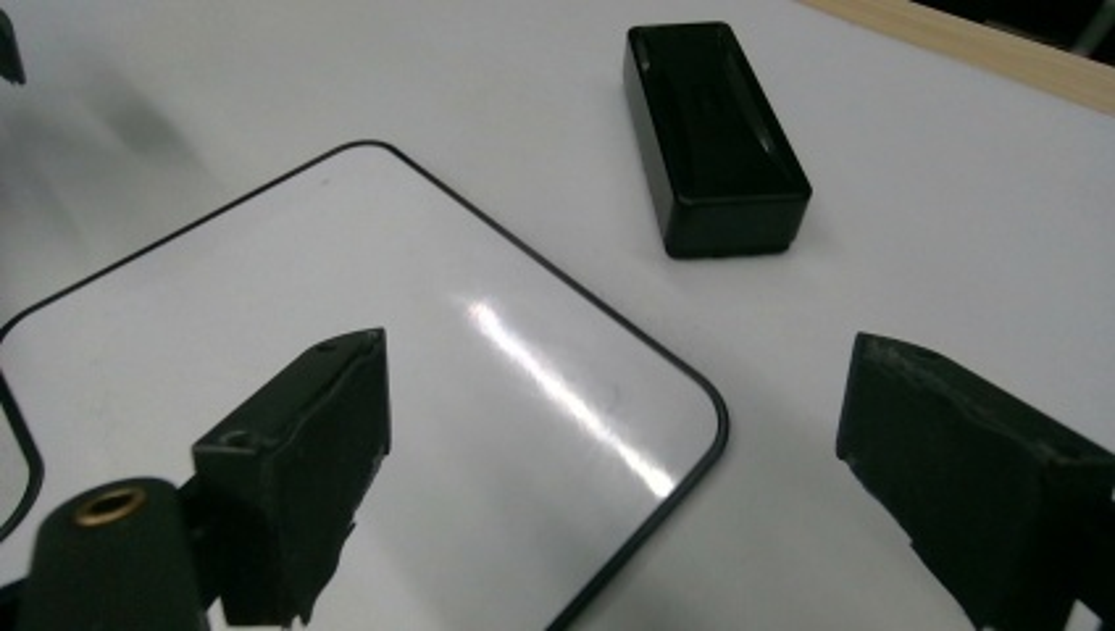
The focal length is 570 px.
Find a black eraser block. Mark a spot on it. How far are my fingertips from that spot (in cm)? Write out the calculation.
Where the fingertips would meet: at (601, 348), depth ≈ 11.2 cm
Black eraser block: at (729, 185), depth ≈ 20.1 cm
Forward = object depth - fingertip depth = 20.1 - 11.2 = 8.9 cm
Right of the fingertips ≈ 5.2 cm
Down from the fingertips ≈ -5.2 cm
Total distance = √(forward² + right² + down²) = √(8.9² + 5.2² + (-5.2)²) = 11.5 cm
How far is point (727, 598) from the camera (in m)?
0.146
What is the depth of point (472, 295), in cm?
20.3
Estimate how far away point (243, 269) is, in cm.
21.5
